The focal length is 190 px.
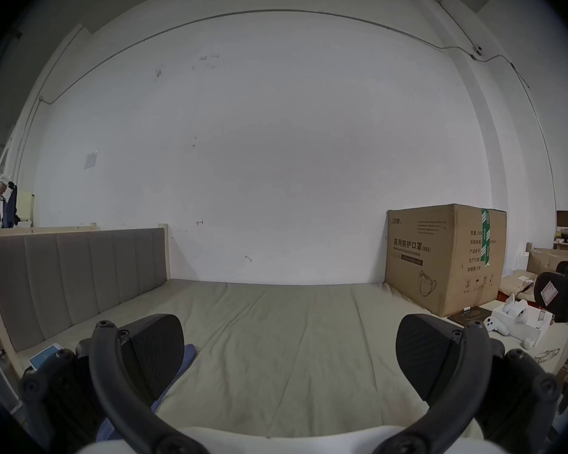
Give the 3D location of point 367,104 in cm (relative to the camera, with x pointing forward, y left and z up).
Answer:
(117.6, -63.4, 94.3)

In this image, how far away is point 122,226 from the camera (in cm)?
119.3

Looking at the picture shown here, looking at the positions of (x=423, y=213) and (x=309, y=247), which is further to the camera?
(x=309, y=247)

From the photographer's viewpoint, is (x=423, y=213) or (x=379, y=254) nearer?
(x=423, y=213)

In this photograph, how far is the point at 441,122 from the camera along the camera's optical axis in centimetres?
116.9

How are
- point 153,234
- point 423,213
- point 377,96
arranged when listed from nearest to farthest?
point 423,213 < point 153,234 < point 377,96

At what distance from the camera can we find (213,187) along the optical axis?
1190mm

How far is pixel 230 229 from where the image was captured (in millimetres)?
1195

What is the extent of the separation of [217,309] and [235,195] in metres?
0.71

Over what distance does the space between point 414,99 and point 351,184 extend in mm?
1094

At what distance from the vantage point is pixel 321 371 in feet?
1.33

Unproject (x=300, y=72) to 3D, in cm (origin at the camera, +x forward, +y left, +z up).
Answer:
(117.4, -12.2, 121.2)

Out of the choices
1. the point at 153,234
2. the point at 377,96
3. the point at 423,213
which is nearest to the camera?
the point at 423,213

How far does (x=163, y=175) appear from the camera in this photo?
46.76 inches

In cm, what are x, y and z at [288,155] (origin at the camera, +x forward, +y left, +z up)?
(118.6, -2.7, 46.1)

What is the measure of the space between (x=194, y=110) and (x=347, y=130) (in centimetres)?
114.3

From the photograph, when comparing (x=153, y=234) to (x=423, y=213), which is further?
(x=153, y=234)

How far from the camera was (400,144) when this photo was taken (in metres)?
1.18

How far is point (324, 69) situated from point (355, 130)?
0.62m

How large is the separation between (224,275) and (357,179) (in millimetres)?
1086

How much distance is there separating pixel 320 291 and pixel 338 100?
1.33 m

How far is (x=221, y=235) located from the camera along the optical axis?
119.6cm

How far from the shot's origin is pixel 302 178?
118.9 centimetres
